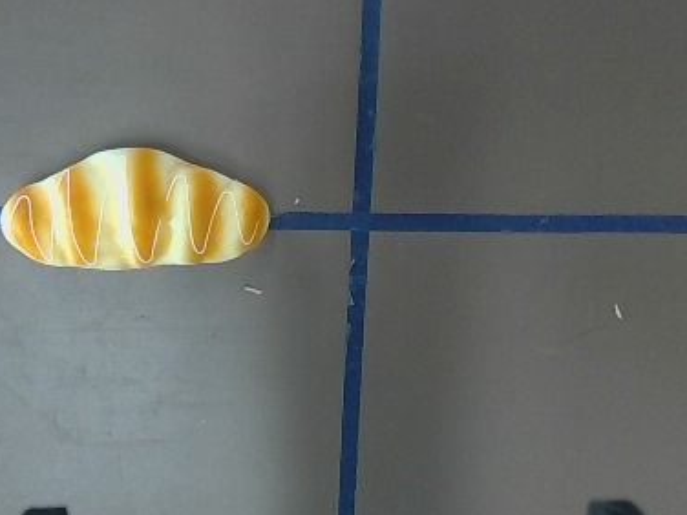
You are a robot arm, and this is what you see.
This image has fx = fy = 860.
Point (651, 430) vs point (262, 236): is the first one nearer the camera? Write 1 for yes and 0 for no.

0

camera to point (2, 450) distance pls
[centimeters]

roughly 45.3 centimetres

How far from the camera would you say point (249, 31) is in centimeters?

roughly 43.0 centimetres

